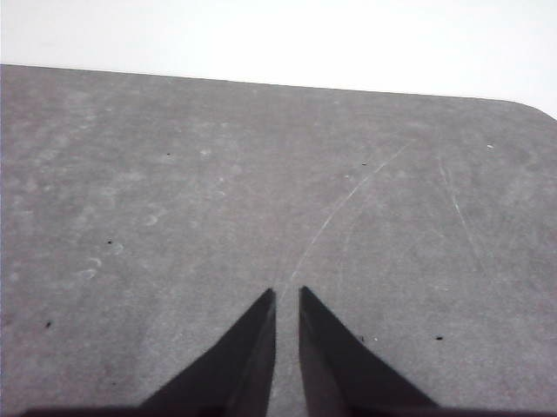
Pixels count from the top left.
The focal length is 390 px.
Input: which of point (422,106) and point (531,280) does the camera see from farther away
Output: point (422,106)
Input: Checking: how far is point (386,131) from my camera right now in m? Number only.
Output: 0.561
Input: Which is the far one, point (242,145) or point (468,297)?
Output: point (242,145)
Input: How far into the scene is point (181,187), counting from the camera in m? Number only.
Output: 0.388
Input: distance point (386,131) and point (242,145)
Use m. Number only.
Output: 0.216
